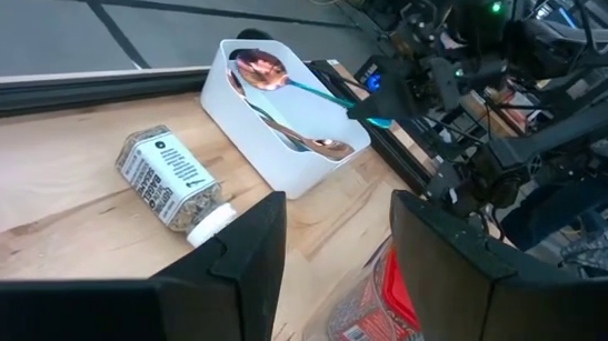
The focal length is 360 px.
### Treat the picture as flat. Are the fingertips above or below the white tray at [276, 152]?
below

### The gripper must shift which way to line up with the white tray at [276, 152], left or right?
left

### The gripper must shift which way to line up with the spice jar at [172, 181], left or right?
left

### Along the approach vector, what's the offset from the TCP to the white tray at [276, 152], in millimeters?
277 millimeters

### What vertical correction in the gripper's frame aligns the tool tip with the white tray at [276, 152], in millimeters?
90 millimeters down

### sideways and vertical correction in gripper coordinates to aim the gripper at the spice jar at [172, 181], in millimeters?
123 millimeters left / 72 millimeters down

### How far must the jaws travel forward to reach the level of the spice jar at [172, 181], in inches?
6.5 inches

